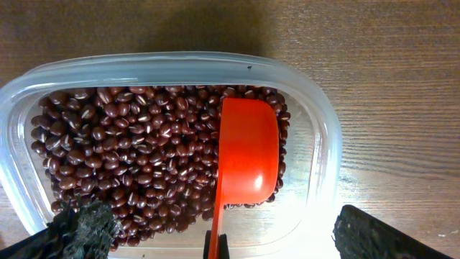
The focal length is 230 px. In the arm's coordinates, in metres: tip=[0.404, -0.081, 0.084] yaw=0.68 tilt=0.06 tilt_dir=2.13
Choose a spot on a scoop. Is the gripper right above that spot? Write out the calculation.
Scoop: pixel (248, 139)
Going straight down, the gripper lands at: (227, 188)
Error right in the picture ≈ 0.010 m
Error up in the picture ≈ 0.023 m
Picture right, in the arm's axes = (cos(yaw), sin(yaw)) = (cos(0.68), sin(0.68)) = (0.778, 0.629)
Picture up, in the arm's axes = (-sin(yaw), cos(yaw)) = (-0.629, 0.778)
Move = error right · picture right + error up · picture up = 0.010 · (0.778, 0.629) + 0.023 · (-0.629, 0.778) = (-0.007, 0.024) m
Target = tip + move = (0.404, -0.081) + (-0.007, 0.024) = (0.397, -0.057) m
Length of the move = √((-0.007)² + 0.024²) = 0.025 m
Lined up (within 0.02 m)? 0.025 ≥ 0.02, so no
